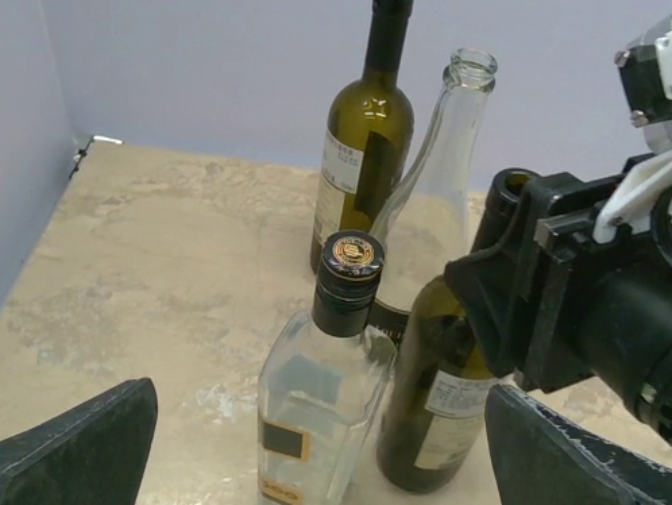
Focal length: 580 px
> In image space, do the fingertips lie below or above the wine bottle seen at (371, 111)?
Below.
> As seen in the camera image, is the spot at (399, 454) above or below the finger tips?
Below.
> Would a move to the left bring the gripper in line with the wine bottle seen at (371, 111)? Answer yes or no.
no
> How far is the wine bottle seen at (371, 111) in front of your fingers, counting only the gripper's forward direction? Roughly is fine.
Approximately 35 cm.
